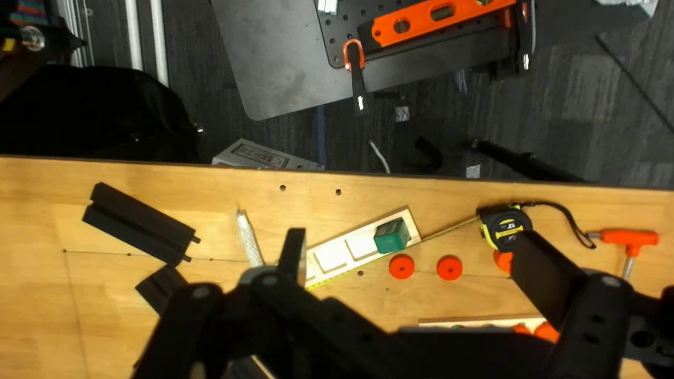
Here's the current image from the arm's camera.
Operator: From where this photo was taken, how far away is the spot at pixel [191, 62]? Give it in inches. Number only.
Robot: 55.1
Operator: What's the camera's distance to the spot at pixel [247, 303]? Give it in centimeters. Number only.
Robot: 11.1
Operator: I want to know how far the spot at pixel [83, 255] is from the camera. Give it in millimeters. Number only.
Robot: 609
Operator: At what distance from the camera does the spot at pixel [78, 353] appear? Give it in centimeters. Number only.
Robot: 66.3
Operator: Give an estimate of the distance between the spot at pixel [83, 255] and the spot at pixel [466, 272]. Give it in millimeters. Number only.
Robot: 594
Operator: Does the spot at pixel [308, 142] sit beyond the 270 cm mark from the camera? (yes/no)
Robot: No.
